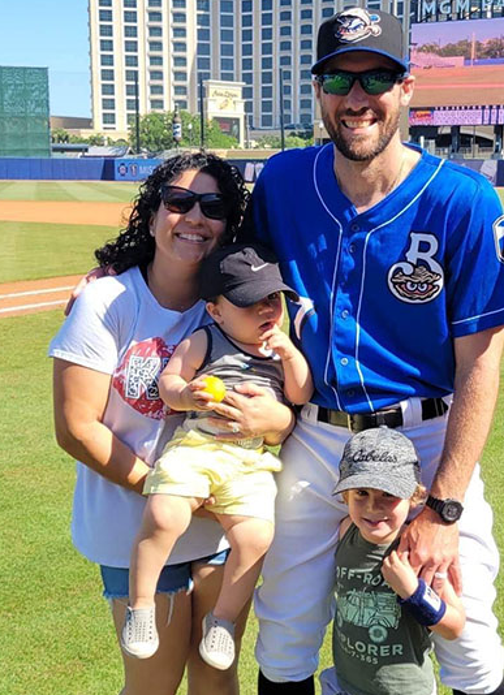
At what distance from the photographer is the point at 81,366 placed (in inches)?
102

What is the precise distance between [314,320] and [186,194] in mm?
525

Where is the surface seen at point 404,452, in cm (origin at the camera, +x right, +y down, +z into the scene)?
(41, 28, 243)

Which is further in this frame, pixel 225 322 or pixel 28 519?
pixel 28 519

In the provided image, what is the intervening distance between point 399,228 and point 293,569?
1063mm

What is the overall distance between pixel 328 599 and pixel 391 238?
111 cm

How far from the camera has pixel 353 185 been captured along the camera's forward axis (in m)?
2.68

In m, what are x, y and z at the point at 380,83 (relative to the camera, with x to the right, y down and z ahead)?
(0.36, -0.74, 2.54)

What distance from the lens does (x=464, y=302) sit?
253 centimetres

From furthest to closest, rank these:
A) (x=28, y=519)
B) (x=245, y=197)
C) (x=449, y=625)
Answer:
1. (x=28, y=519)
2. (x=245, y=197)
3. (x=449, y=625)

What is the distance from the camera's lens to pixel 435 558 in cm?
244

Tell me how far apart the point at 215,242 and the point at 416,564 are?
1.11 m

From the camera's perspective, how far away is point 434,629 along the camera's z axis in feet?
7.93

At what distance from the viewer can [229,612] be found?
102 inches

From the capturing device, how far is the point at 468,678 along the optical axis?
2.56 metres

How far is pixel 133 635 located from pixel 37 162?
200 ft

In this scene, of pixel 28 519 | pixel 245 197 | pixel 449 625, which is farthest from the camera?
pixel 28 519

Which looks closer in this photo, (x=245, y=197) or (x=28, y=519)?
(x=245, y=197)

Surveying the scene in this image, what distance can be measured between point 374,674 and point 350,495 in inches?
20.3

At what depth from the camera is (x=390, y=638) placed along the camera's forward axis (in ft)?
8.04

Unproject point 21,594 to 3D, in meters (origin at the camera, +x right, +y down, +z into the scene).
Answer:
(-1.10, 1.19, 4.41)

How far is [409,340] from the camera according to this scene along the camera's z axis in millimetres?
2630
